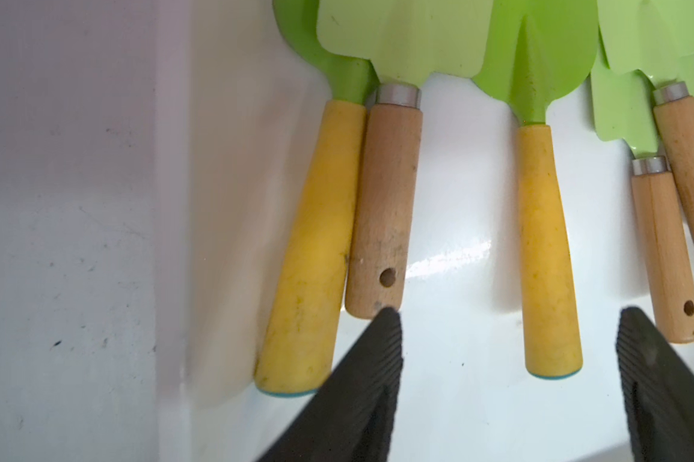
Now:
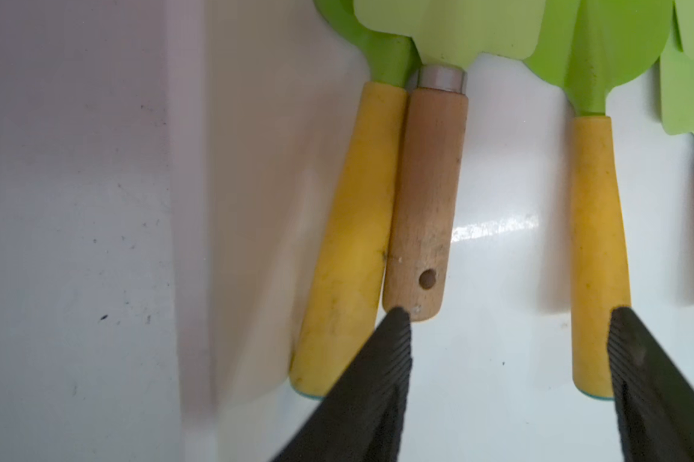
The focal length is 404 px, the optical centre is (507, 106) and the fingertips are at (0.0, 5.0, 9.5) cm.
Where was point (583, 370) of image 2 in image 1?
[533, 354]
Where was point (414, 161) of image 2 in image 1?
[374, 170]
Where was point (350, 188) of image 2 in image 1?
[314, 197]
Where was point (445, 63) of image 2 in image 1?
[401, 81]
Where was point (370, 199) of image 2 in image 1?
[333, 206]
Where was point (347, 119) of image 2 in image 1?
[310, 136]
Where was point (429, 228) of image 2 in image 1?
[389, 230]
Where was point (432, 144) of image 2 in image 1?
[390, 153]
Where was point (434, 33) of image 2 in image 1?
[390, 55]
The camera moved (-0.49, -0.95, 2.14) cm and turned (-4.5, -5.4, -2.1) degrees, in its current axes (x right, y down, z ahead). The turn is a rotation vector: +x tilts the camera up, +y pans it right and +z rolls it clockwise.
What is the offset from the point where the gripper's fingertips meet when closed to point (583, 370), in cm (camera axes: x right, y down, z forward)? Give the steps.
In image 1: (533, 354)
Lens distortion: small
Corrected for the turn = (533, 354) rotated by (4.5, 5.4, 2.1) degrees = (561, 316)
Shift in y = 316 - 370 = -54 px
Pixels from centre = 316 - 106 = 210 px
Depth = (focal length × move down - pixels from centre × move ahead) / shift = (404 × (-0.95) - 210 × 2.14) / (-54) = (-383.8 - 449.4) / (-54) = -833.2 / (-54) = 15.4 cm
Right of the camera ≈ 2.9 cm
Down from the camera ≈ 9.5 cm
Offset = (right, down, depth) - fingertips = (2.9, 9.5, 15.4) - (0.0, 5.0, 9.5) = (2.9, 4.5, 5.9) cm
Would the fingertips close on that exact spot? no
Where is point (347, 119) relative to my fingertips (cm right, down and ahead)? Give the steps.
In image 1: (310, 136)
Lens distortion: small
Corrected for the turn = (310, 136) rotated by (4.5, 5.4, 2.1) degrees = (355, 97)
Shift in y = 97 - 119 = -22 px
Pixels from centre = 97 - 106 = -9 px
Depth = (focal length × move down - pixels from centre × move ahead) / shift = (404 × (-0.95) - (-9) × 2.14) / (-22) = (-383.8 - (-19.26)) / (-22) = -364.54 / (-22) = 16.6 cm
Right of the camera = (x - centre x) × depth / focal length = (347 - 507) × 16.6 / 404 = -6.6 cm
Down from the camera = (y - centre y) × depth / focal length = (119 - 106) × 16.6 / 404 = 0.5 cm
Offset = (right, down, depth) - fingertips = (-6.6, 0.5, 16.6) - (0.0, 5.0, 9.5) = (-6.6, -4.5, 7.1) cm
Would the fingertips close on that exact spot? no
